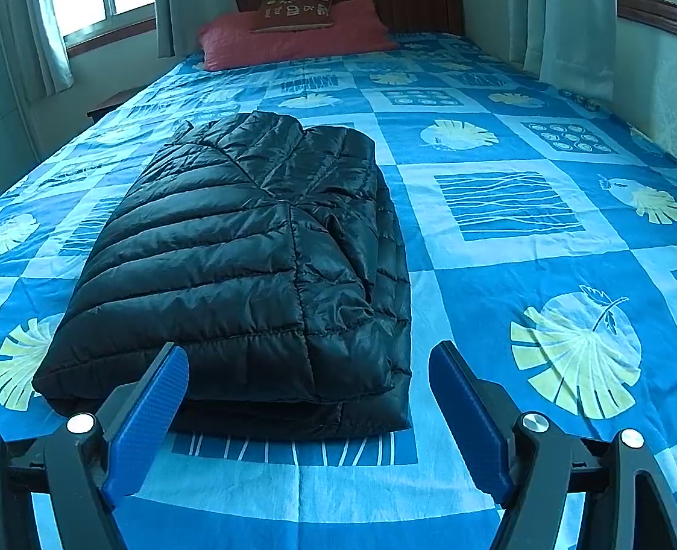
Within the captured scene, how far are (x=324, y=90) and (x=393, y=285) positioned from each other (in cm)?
74.0

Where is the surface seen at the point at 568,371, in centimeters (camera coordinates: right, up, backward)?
(17.9, -7.6, -24.0)

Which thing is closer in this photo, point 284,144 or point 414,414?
point 414,414

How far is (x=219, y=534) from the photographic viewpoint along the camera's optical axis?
16.1 cm

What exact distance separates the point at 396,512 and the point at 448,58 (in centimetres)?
137.4

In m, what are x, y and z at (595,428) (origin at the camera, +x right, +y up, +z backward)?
(0.187, -0.113, -0.202)

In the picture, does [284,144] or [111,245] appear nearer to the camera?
[111,245]

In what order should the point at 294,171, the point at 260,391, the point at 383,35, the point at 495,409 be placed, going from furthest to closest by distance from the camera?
the point at 383,35 → the point at 294,171 → the point at 260,391 → the point at 495,409

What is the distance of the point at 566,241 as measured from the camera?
1.137 ft

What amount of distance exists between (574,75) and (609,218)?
48.2 cm

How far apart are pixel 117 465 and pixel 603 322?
35.1 cm

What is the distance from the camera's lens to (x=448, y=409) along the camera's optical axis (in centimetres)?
10.0

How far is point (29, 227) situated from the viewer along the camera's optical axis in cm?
42.1

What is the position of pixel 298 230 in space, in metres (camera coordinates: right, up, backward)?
(-0.023, 0.026, -0.208)

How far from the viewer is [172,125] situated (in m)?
0.727

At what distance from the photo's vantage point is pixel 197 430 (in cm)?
21.2

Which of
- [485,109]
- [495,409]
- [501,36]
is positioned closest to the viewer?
[495,409]

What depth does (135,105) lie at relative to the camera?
960mm

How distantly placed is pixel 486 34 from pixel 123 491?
1758 millimetres

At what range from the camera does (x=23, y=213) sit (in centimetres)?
46.2

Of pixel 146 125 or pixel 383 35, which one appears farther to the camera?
pixel 383 35

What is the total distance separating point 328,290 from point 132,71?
2.195 meters

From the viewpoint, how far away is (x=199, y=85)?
107.2 cm
